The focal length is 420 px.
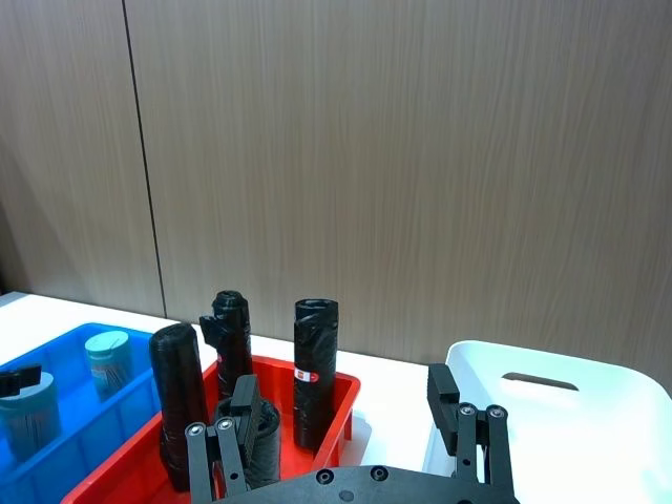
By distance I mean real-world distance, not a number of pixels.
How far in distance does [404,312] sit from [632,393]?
285mm

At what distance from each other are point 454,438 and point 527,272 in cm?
46.3

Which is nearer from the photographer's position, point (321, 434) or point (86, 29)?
point (321, 434)

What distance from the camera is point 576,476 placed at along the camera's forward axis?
424mm

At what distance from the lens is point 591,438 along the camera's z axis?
17.20 inches

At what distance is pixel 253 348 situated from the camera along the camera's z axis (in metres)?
0.669

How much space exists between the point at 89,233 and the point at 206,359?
1.107 feet

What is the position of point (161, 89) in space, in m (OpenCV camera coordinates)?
(-0.262, -0.247, 0.623)

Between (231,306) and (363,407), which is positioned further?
(363,407)

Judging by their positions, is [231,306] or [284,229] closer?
[231,306]

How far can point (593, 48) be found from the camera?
45.0cm

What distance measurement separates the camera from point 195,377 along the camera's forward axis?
377mm

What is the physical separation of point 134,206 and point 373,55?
0.462 m

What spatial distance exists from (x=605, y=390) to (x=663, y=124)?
29.7cm

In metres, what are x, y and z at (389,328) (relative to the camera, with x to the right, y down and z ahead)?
(0.083, 0.115, 0.627)

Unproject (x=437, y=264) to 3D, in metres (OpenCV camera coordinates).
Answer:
(0.144, 0.016, 0.576)

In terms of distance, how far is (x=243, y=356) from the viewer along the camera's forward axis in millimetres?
465

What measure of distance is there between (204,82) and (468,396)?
1.810 feet

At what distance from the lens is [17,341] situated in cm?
67.2

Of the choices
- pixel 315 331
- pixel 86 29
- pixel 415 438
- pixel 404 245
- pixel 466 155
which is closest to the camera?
pixel 315 331

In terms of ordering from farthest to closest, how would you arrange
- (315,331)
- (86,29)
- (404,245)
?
1. (86,29)
2. (404,245)
3. (315,331)

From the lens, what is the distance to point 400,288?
0.603 meters

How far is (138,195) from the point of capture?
2.274 ft
